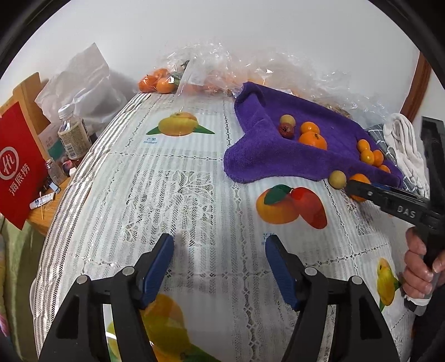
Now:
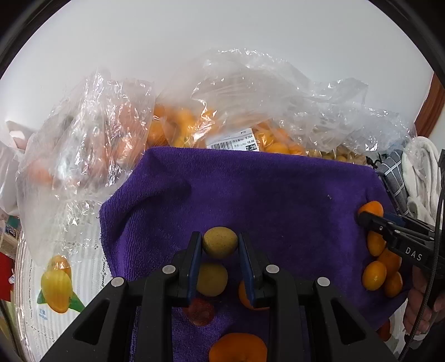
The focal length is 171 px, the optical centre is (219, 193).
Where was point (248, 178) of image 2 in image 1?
[291, 106]
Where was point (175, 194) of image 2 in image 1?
[262, 100]
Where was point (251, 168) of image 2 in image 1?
[292, 101]
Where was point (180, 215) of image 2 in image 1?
[264, 108]
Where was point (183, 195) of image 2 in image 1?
[264, 103]
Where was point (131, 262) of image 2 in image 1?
[257, 102]
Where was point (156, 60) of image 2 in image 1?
[239, 48]
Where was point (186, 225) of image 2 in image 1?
[268, 112]
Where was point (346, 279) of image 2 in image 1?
[351, 156]
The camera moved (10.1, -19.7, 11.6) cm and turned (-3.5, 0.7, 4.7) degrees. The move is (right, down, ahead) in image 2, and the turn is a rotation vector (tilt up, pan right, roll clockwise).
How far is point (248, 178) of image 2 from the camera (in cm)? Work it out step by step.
Same point in image 1: (291, 106)
Lens distortion: too large to triangulate
Depth ≈ 17.9 cm
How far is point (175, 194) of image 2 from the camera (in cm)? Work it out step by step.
Same point in image 1: (262, 100)
Lens distortion: too large to triangulate
Depth ≈ 15.2 cm
